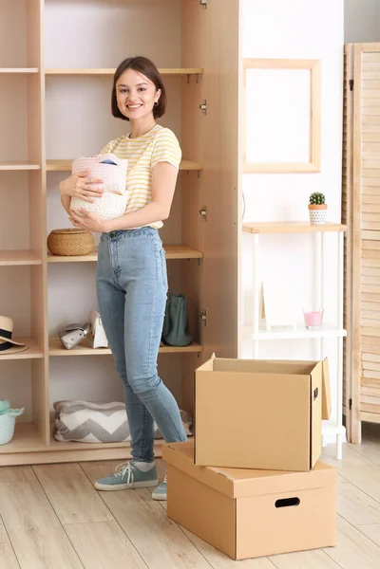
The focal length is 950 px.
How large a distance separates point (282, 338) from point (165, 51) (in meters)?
1.42

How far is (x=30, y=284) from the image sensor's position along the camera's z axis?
13.9 ft

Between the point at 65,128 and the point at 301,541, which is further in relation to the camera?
the point at 65,128

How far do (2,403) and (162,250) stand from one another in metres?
1.12

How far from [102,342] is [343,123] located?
55.4 inches

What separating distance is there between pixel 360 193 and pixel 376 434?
1120 mm

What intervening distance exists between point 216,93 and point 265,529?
1701mm

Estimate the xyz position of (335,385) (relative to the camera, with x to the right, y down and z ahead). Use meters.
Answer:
(0.65, 0.45, 4.21)

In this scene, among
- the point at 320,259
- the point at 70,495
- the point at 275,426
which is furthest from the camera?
the point at 320,259

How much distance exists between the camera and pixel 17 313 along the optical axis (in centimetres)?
423

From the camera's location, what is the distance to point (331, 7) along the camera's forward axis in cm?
403

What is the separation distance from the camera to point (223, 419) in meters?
2.92

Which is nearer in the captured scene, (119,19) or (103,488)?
(103,488)

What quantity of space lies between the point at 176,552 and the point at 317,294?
1576mm

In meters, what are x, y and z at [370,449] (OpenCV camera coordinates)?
(0.78, 0.71, 4.09)

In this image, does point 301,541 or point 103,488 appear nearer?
point 301,541

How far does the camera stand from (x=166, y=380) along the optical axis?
442cm

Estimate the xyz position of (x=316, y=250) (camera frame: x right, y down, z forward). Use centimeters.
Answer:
(55, -15, 413)

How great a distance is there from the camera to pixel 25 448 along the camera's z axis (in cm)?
387

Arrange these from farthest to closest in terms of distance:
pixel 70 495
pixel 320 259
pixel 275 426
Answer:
pixel 320 259
pixel 70 495
pixel 275 426

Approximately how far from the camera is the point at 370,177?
4.05 metres

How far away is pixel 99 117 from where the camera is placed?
4.21 metres

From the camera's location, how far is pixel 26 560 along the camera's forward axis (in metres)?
2.86
